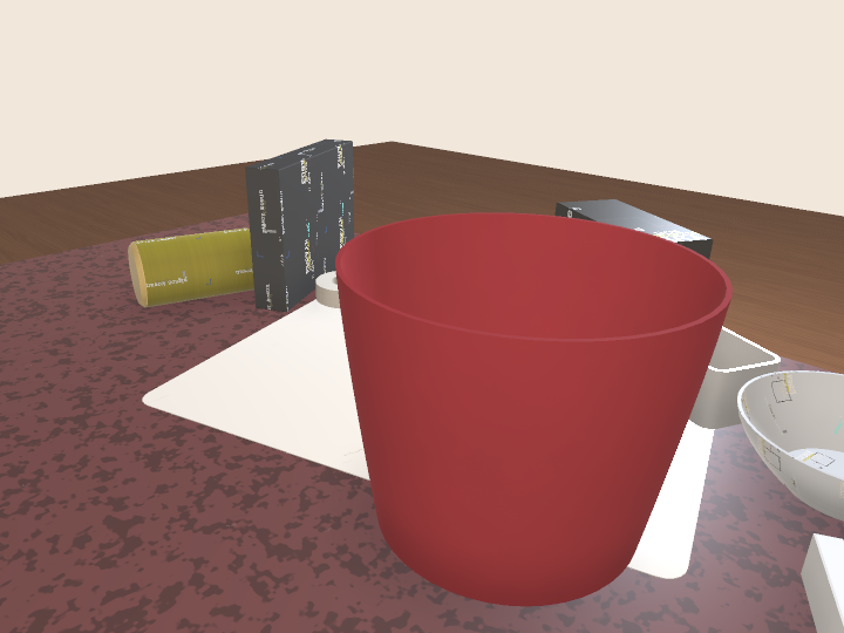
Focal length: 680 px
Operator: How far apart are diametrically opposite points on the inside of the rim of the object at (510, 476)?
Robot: 19.1 cm
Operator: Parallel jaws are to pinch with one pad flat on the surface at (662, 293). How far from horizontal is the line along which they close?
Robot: 6 degrees
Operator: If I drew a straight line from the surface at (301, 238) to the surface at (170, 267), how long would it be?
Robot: 13.0 cm
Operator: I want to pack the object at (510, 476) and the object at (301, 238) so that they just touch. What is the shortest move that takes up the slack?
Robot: 24.9 cm
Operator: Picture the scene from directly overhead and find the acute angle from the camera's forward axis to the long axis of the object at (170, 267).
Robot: 59 degrees
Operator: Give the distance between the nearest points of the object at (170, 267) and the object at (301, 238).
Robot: 0.7 cm
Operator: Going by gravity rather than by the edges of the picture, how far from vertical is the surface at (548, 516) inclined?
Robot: 8 degrees
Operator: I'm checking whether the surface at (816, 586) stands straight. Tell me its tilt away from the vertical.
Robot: 0 degrees
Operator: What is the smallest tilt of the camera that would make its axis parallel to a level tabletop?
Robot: 23 degrees
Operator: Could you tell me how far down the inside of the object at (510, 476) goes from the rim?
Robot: 15.3 cm
